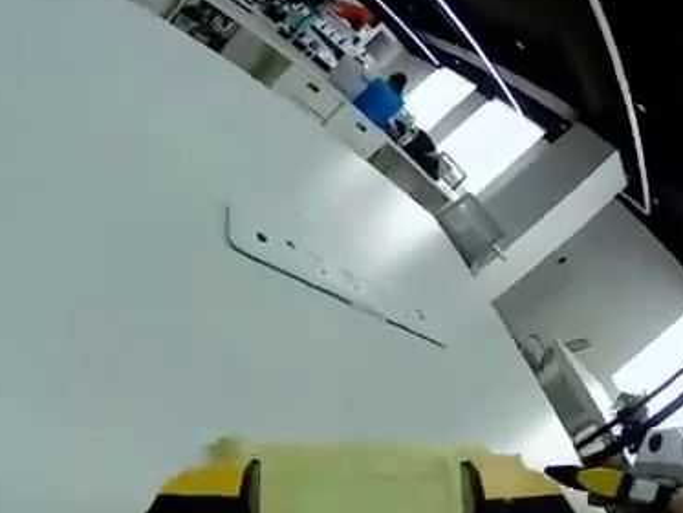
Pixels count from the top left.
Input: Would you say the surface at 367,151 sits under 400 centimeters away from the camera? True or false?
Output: true
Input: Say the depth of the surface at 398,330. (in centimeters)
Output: I'd estimate 38.4 centimeters.
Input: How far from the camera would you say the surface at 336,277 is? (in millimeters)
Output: 363 millimeters.
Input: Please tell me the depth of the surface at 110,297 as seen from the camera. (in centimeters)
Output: About 16.4 centimeters.
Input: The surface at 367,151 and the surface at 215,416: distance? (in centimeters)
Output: Estimated: 236.6 centimeters.
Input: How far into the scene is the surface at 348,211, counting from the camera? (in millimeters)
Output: That's 542 millimeters.
